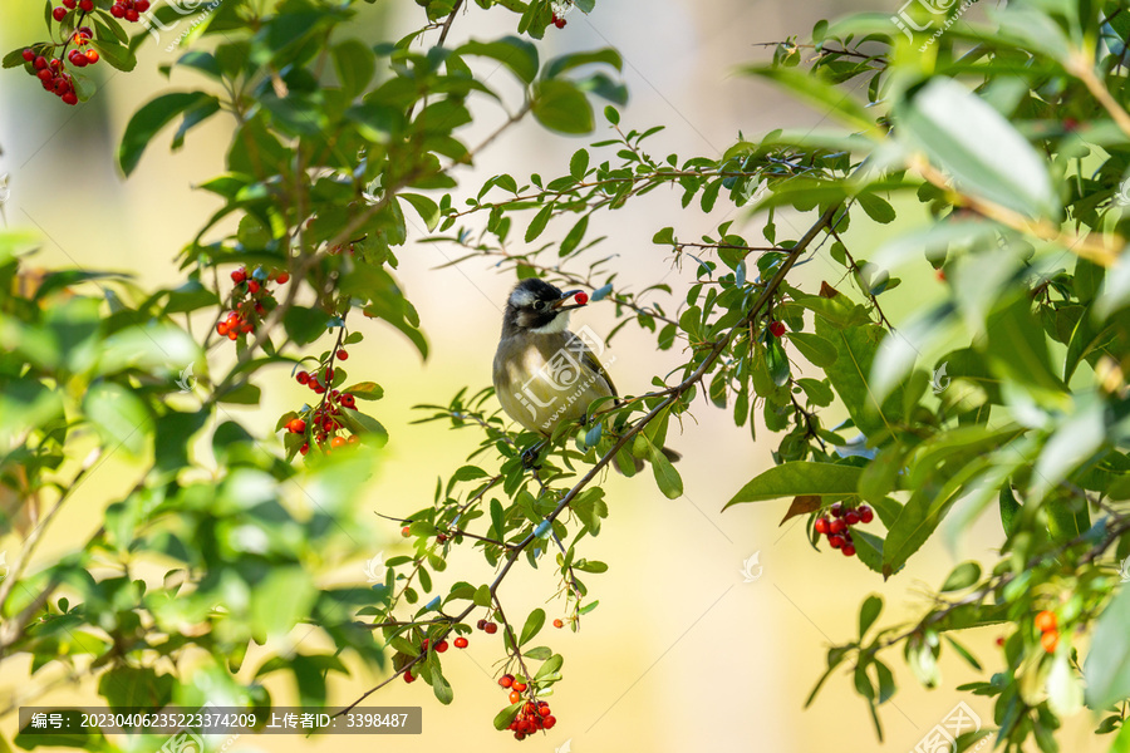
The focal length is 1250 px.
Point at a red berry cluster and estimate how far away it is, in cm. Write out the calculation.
Position in the image: (324, 411)
Opposite edges: (325, 452), (338, 352)
Apparent size = sqrt((338 - 325)^2 + (452 - 352)^2) = 101 px
Real size ≈ 4.9 cm
Depth = focal length * real size / apparent size = 1250 * 4.9 / 101 = 60.6 cm
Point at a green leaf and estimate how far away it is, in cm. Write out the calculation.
Position in the image: (978, 148)
Opposite edges: (913, 96), (1059, 213)
Apparent size = sqrt((1059 - 913)^2 + (213 - 96)^2) = 187 px
Real size ≈ 5.6 cm
Depth = focal length * real size / apparent size = 1250 * 5.6 / 187 = 37.4 cm
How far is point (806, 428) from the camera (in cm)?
59.9
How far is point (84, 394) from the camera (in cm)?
39.8
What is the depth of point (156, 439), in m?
0.400
